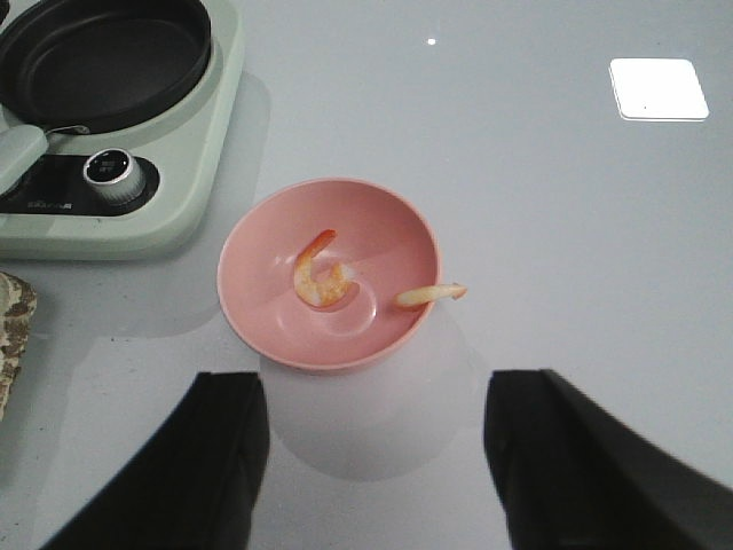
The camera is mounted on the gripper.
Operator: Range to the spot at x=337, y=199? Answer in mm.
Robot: I'd say 383 millimetres.
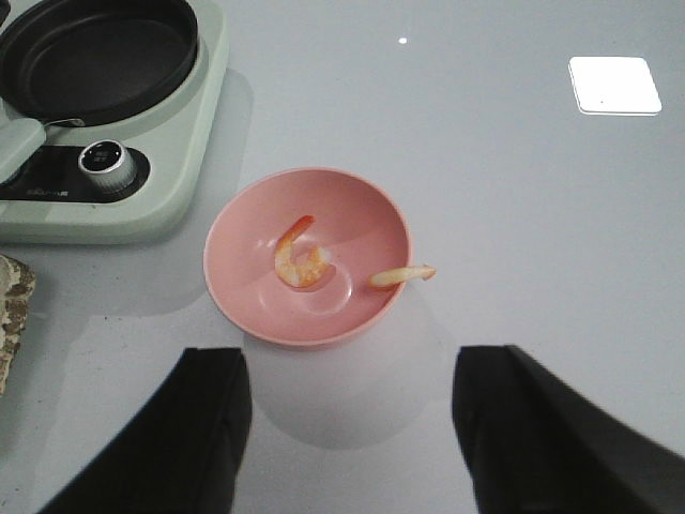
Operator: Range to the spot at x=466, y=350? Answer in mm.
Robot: I'd say 108 millimetres.
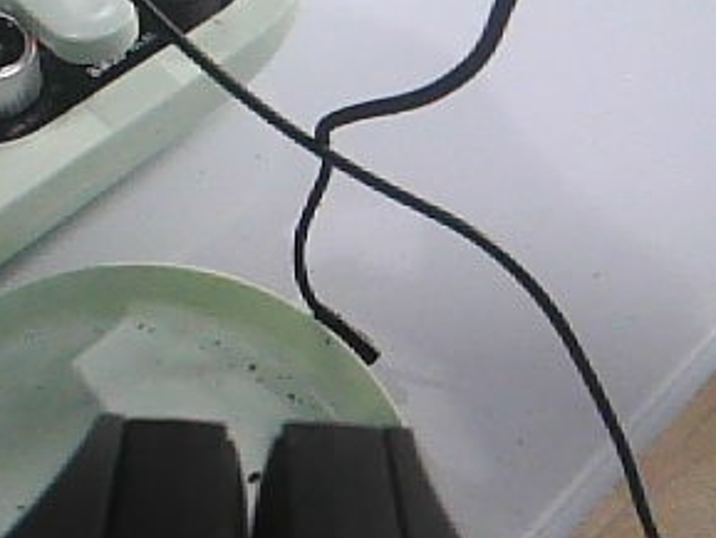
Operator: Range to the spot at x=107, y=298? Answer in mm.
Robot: I'd say 419 millimetres.
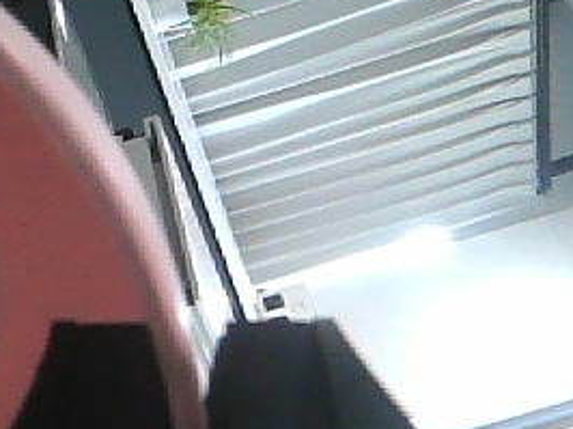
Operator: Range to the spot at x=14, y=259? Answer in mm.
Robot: I'd say 153 millimetres.
